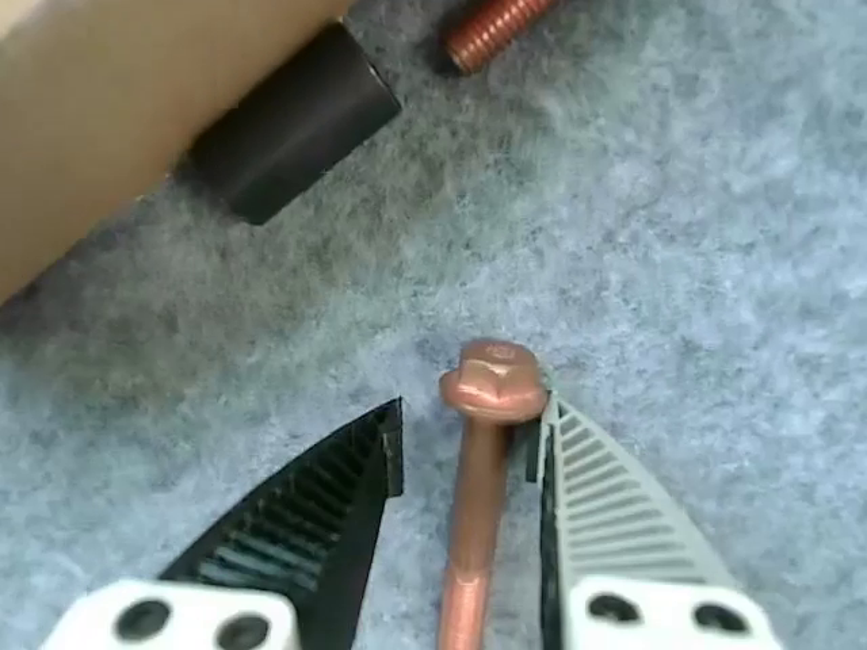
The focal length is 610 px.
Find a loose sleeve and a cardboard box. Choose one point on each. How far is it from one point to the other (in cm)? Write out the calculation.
Loose sleeve: pixel (290, 123), depth ≈ 10.0 cm
Cardboard box: pixel (121, 95), depth ≈ 7.8 cm
Gap across the image ≈ 1.7 cm
Depth gap = 10.0 - 7.8 = 2.2 cm
Straight-line distance = √(gap across the image² + depth gap²) = √(1.7² + 2.2²) = 2.8 cm
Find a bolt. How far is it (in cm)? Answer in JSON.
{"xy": [477, 528], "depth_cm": 12.4}
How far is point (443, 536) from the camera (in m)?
0.13
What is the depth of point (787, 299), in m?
0.12
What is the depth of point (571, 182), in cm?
11.4
